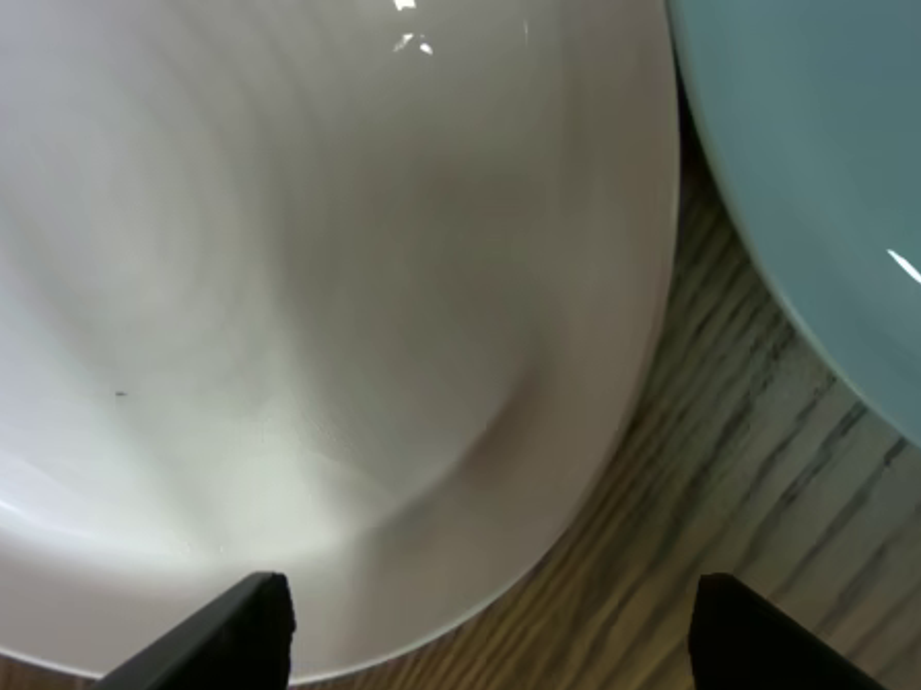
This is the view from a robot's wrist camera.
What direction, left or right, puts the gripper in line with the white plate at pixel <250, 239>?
Left.
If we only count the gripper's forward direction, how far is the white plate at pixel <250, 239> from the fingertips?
Approximately 3.6 centimetres.
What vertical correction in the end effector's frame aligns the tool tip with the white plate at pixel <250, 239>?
Up: 4.5 centimetres.
